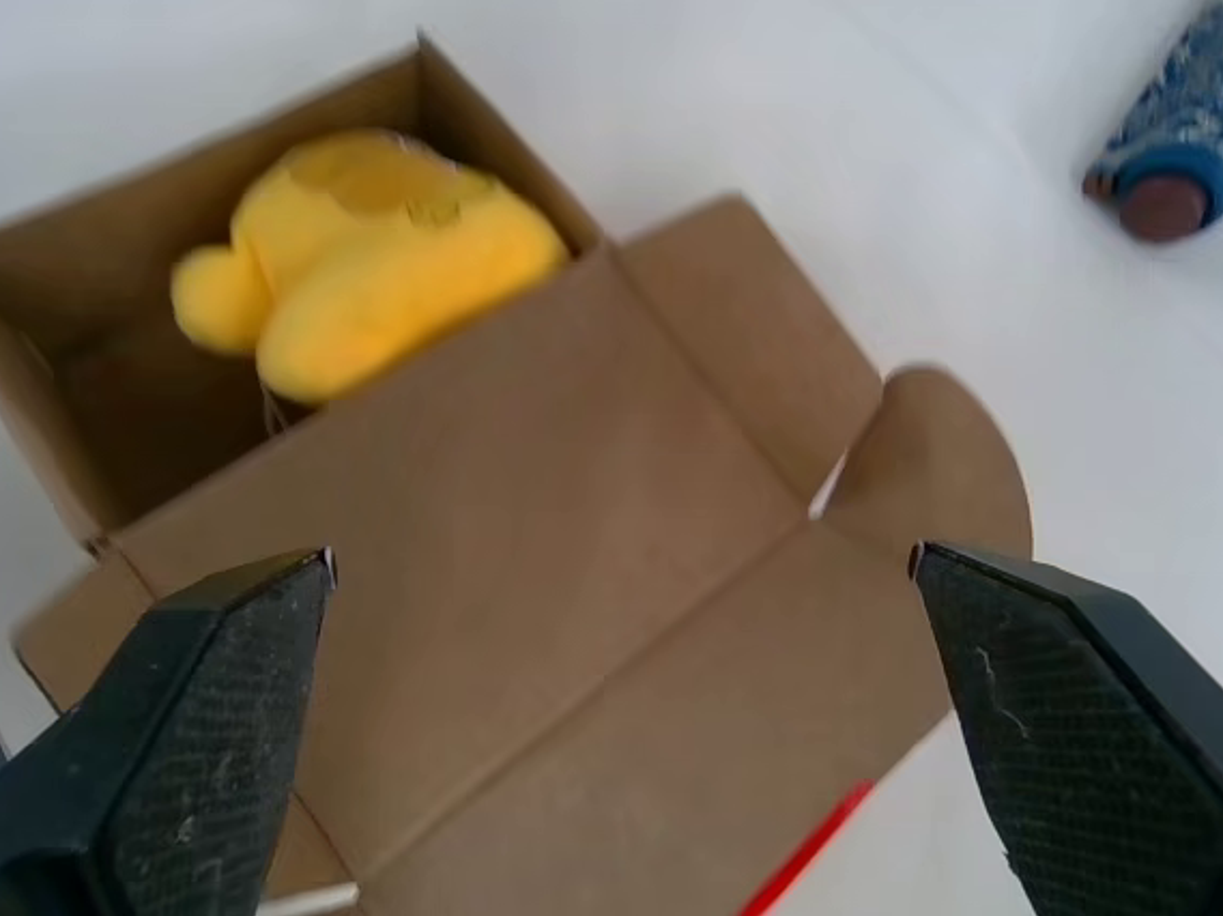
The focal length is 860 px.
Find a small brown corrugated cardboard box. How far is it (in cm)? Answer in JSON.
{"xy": [611, 674], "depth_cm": 19.3}
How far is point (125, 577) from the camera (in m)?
0.175
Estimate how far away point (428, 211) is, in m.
0.214
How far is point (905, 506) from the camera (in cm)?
21.3
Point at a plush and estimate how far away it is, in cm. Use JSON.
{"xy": [372, 244], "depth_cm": 20.8}
